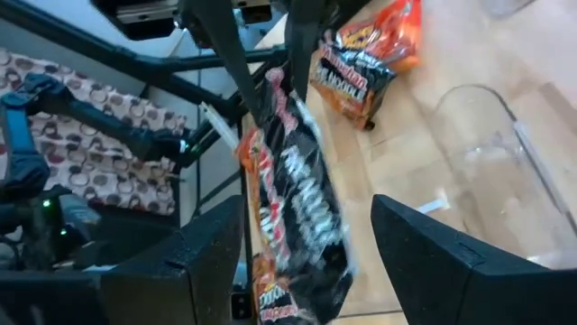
end effector lateral offset to the packet located at (x=361, y=57) (cm; count right as positive) ... +8.5
the packet located at (x=361, y=57) depth (from camera) (cm) ... 37.4
